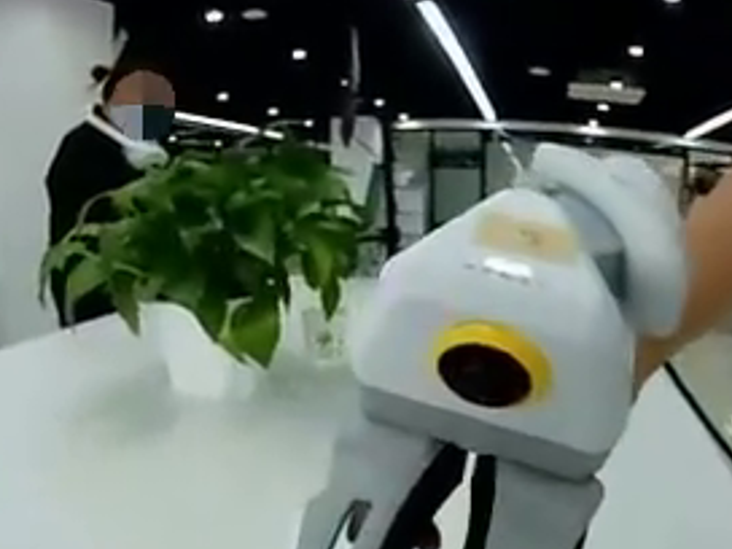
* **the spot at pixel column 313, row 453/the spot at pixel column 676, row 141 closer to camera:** spot at pixel column 313, row 453
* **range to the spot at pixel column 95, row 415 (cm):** 60.6
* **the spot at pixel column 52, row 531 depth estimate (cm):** 35.5
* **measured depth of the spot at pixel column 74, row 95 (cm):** 309.2
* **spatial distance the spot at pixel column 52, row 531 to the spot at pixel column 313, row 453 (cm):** 25.7
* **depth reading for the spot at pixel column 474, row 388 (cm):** 13.1
